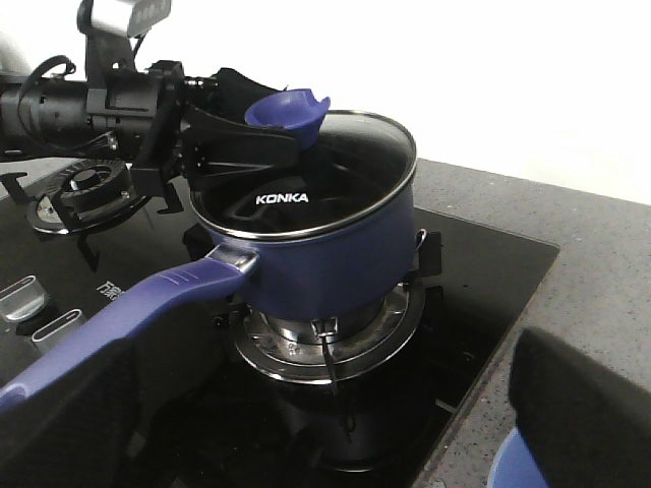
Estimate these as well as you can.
distance, fingertips to the steel-rimmed lid at 360,163 ... 251 mm
